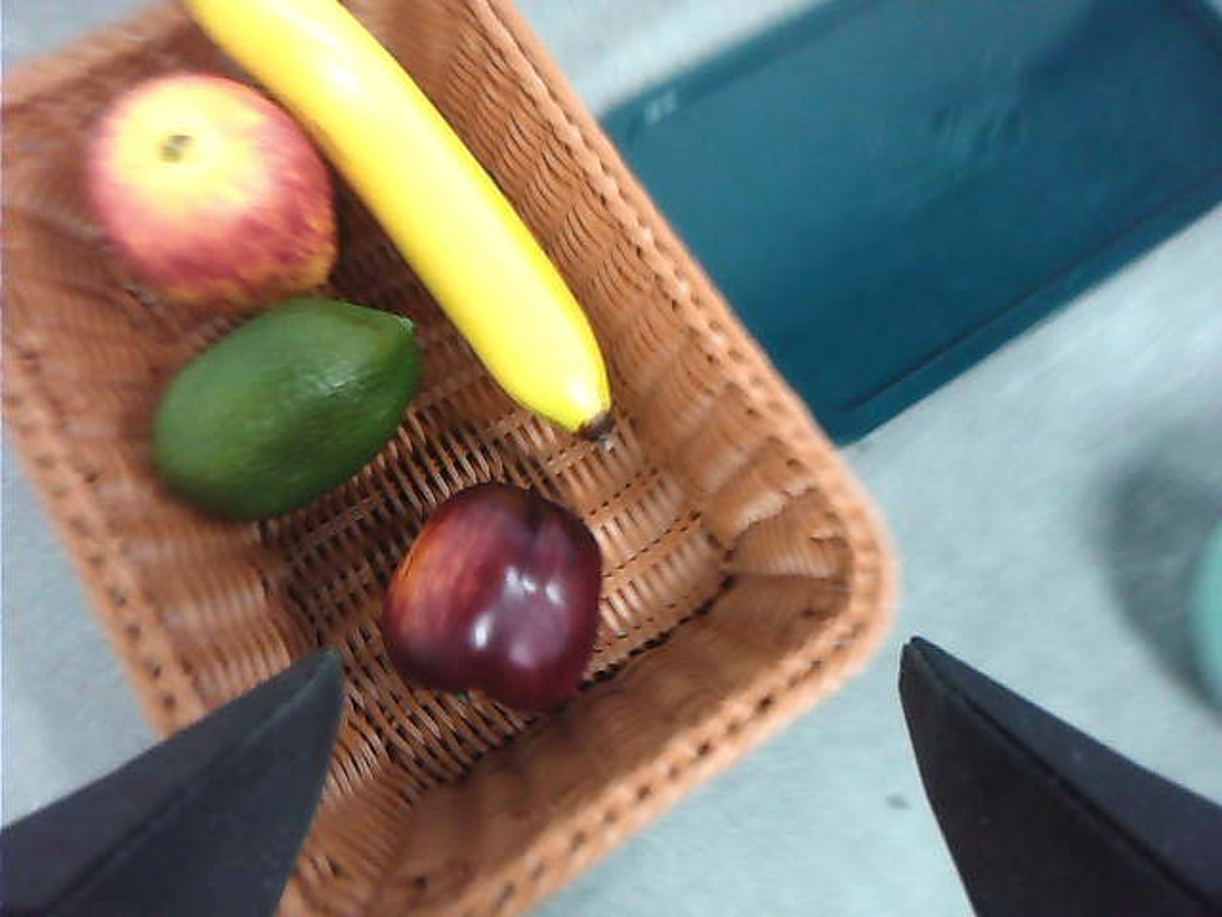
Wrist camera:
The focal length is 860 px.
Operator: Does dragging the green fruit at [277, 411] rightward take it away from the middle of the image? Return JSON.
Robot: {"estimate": "no"}
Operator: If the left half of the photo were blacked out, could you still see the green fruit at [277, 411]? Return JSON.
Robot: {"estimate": "no"}
